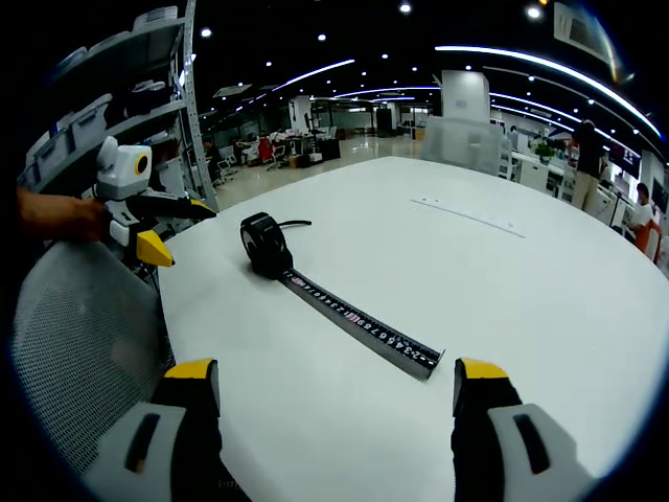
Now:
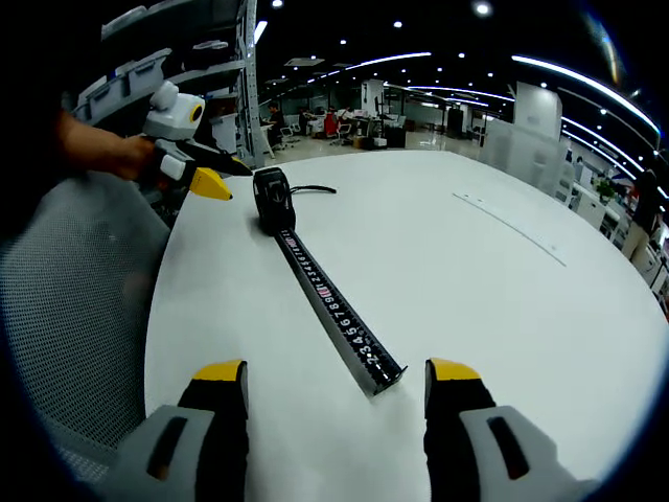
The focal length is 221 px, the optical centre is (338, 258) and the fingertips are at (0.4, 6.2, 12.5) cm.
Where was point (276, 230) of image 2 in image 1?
[278, 273]
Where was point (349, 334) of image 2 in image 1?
[390, 343]
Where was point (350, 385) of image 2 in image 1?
[406, 379]
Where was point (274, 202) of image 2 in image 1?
[271, 247]
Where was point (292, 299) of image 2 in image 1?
[320, 330]
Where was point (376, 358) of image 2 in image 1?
[418, 353]
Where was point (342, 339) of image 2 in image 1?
[387, 349]
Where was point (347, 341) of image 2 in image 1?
[393, 349]
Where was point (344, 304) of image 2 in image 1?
[375, 322]
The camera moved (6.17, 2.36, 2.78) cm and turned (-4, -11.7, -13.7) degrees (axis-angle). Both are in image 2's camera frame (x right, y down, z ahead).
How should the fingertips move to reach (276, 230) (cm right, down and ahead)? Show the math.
Same point in image 1: (278, 273)
Lens distortion: small
Corrected for the turn = (278, 273) rotated by (4, 11.7, 13.7) degrees = (324, 249)
Disparity in x = 324 - 276 = 48 px
Pixels from centre = 324 - 338 = -14 px
Depth = (focal length * move right - pixels from centre * move ahead) / disparity = (221 * 6.17 - (-14) * 2.78) / 48 = (1363.57 - (-38.92)) / 48 = 1402.49 / 48 = 29.2 cm
Right of the camera: about -8.5 cm
Down from the camera: about -3.7 cm
From the fingertips = (right, down, depth) - fingertips = (-8.5, -3.7, 29.2) - (0.4, 6.2, 12.5) = (-8.9, -9.9, 16.7) cm
Between the fingers? no
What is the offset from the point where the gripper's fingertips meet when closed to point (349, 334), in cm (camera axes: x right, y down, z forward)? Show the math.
Same point in image 1: (390, 343)
Lens distortion: small
Corrected for the turn = (390, 343) rotated by (4, 11.7, 13.7) degrees = (417, 346)
Disparity in x = 417 - 349 = 68 px
Pixels from centre = 417 - 338 = 79 px
Depth = (focal length * move right - pixels from centre * move ahead) / disparity = (221 * 6.17 - 79 * 2.78) / 68 = (1363.57 - 219.62) / 68 = 1143.95 / 68 = 16.8 cm
Right of the camera: about 0.9 cm
Down from the camera: about 6.0 cm
From the fingertips = (right, down, depth) - fingertips = (0.9, 6.0, 16.8) - (0.4, 6.2, 12.5) = (0.5, -0.2, 4.3) cm
Between the fingers? no
